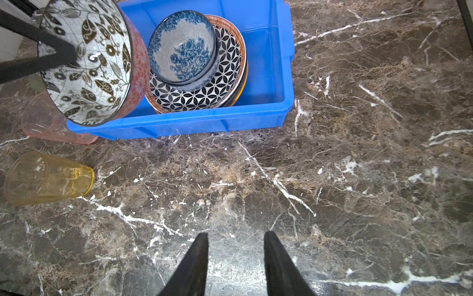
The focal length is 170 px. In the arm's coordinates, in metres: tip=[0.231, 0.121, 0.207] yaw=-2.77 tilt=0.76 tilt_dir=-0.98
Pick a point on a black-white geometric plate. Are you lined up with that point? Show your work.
Black-white geometric plate: at (204, 94)
Where the gripper would land if lowered vertically: (257, 211)
Offset right in the image ≈ -0.091 m
Offset up in the image ≈ 0.197 m
Image right, in the arm's axes = (cos(yaw), sin(yaw)) = (cos(-2.77), sin(-2.77)) = (-0.932, -0.363)
Image up, in the arm's axes = (-sin(yaw), cos(yaw)) = (0.363, -0.932)
Move = offset right * image right + offset up * image up = -0.091 * (-0.932, -0.363) + 0.197 * (0.363, -0.932) = (0.156, -0.151) m
Target = tip + move = (0.231, 0.121) + (0.156, -0.151) = (0.387, -0.030) m
Length of the move = sqrt(0.156^2 + (-0.151)^2) = 0.217 m
Lined up (within 0.02 m)? 0.217 >= 0.02, so no
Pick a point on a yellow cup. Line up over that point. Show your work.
Yellow cup: at (48, 176)
Where the gripper would land if lowered vertically: (257, 211)
Offset right in the image ≈ -0.341 m
Offset up in the image ≈ 0.054 m
Image right, in the arm's axes = (cos(yaw), sin(yaw)) = (cos(-2.77), sin(-2.77)) = (-0.932, -0.363)
Image up, in the arm's axes = (-sin(yaw), cos(yaw)) = (0.363, -0.932)
Move = offset right * image right + offset up * image up = -0.341 * (-0.932, -0.363) + 0.054 * (0.363, -0.932) = (0.337, 0.073) m
Target = tip + move = (0.231, 0.121) + (0.337, 0.073) = (0.568, 0.194) m
Length of the move = sqrt(0.337^2 + 0.073^2) = 0.345 m
Already lined up (within 0.02 m)? 0.345 >= 0.02, so no
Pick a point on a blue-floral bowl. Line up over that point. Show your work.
Blue-floral bowl: at (184, 48)
Where the gripper would land if lowered vertically: (257, 211)
Offset right in the image ≈ -0.121 m
Offset up in the image ≈ 0.269 m
Image right, in the arm's axes = (cos(yaw), sin(yaw)) = (cos(-2.77), sin(-2.77)) = (-0.932, -0.363)
Image up, in the arm's axes = (-sin(yaw), cos(yaw)) = (0.363, -0.932)
Move = offset right * image right + offset up * image up = -0.121 * (-0.932, -0.363) + 0.269 * (0.363, -0.932) = (0.210, -0.207) m
Target = tip + move = (0.231, 0.121) + (0.210, -0.207) = (0.441, -0.086) m
Length of the move = sqrt(0.210^2 + (-0.207)^2) = 0.295 m
Already lined up (within 0.02 m)? 0.295 >= 0.02, so no
